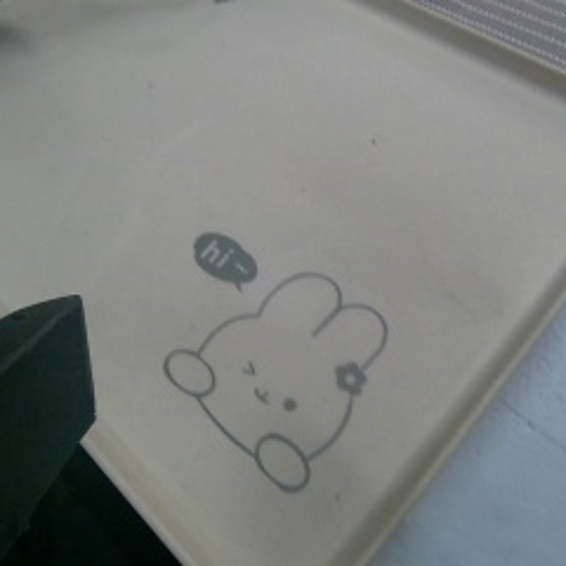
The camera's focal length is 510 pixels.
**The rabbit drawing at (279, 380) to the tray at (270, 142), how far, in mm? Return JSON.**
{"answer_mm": 120}

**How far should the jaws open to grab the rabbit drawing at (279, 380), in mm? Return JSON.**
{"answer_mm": 70}

